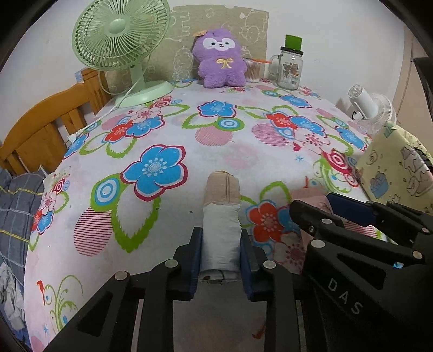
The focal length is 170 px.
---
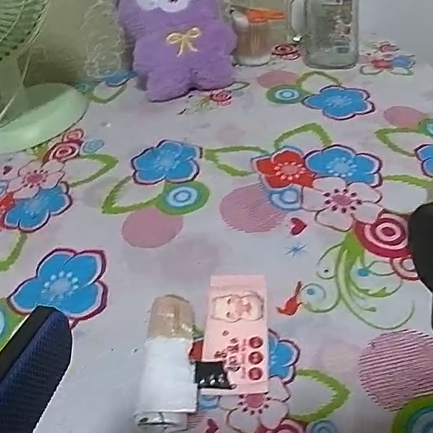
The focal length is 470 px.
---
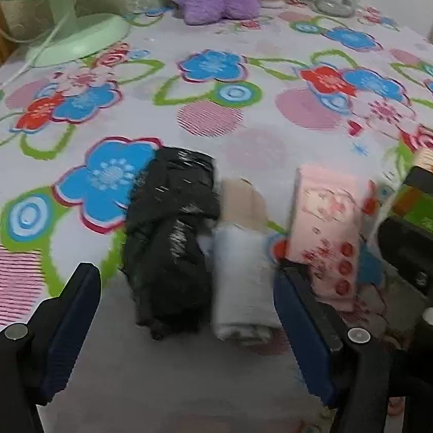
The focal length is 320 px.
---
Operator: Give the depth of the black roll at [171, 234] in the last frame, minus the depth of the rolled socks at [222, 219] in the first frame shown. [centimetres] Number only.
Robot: 3.0
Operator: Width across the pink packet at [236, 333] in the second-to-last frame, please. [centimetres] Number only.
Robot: 4.1
